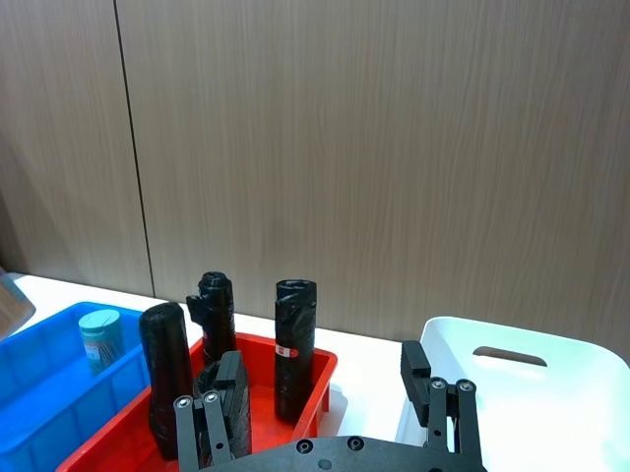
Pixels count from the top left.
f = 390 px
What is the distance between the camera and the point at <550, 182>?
48.5 cm
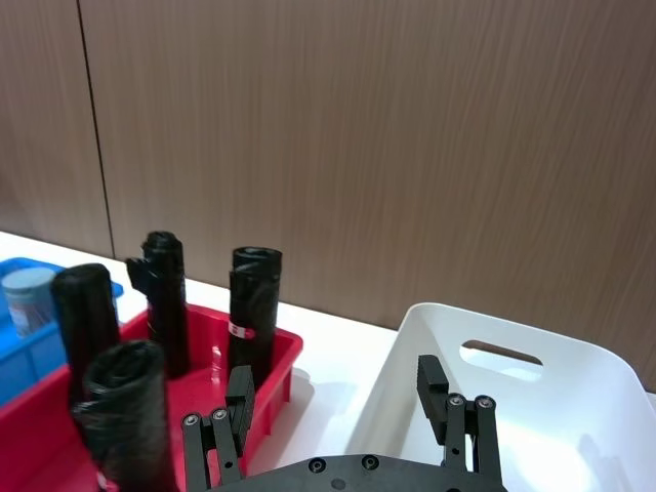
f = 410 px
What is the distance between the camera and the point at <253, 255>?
36.6 cm
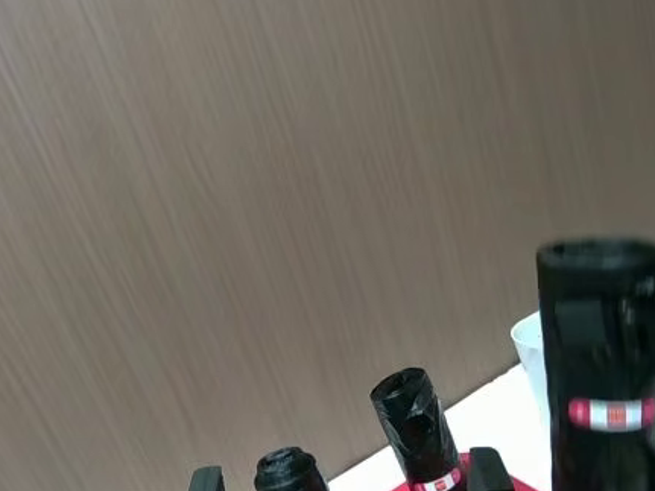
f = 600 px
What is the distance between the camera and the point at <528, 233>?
69.8 cm
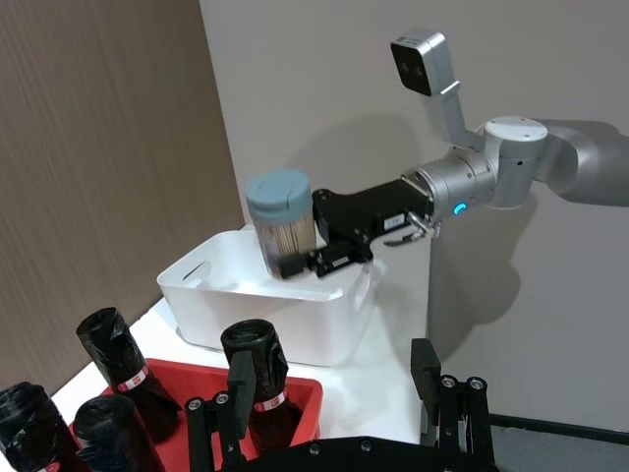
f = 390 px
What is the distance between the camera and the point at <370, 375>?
51.3 cm
